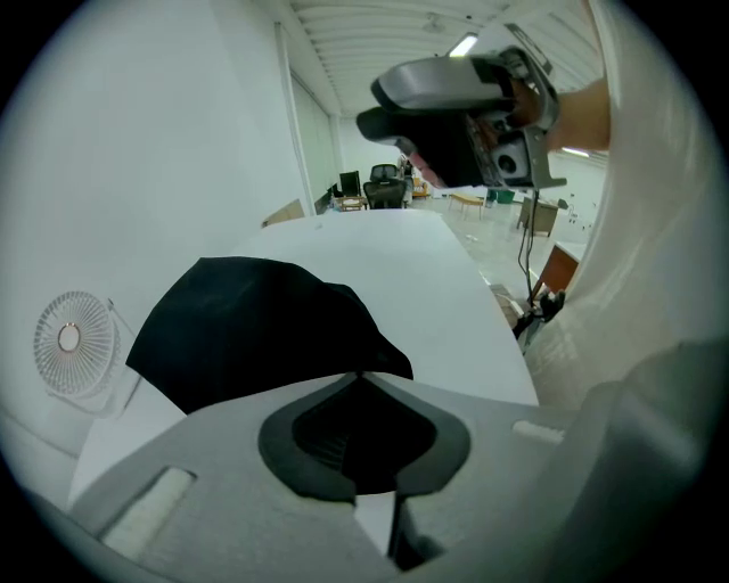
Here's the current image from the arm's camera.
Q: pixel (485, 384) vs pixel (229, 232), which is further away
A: Pixel (229, 232), by depth.
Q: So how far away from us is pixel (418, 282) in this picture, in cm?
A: It's 24.1 cm away.
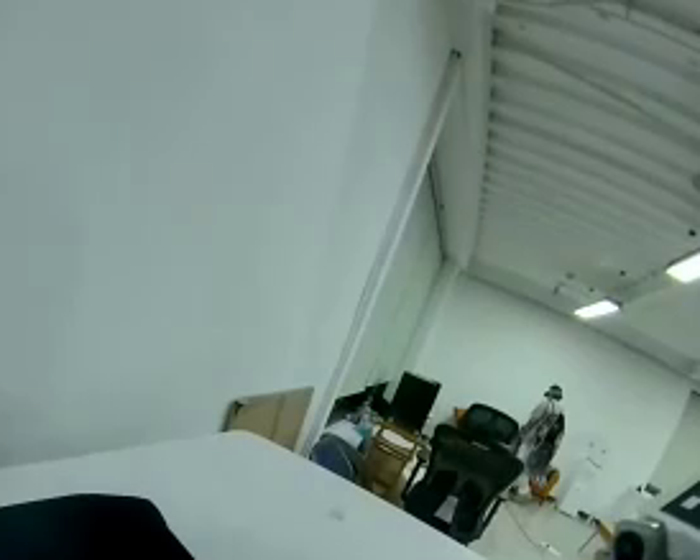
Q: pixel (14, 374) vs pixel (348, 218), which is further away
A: Pixel (348, 218), by depth.
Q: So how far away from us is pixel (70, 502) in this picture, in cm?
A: It's 19.2 cm away.
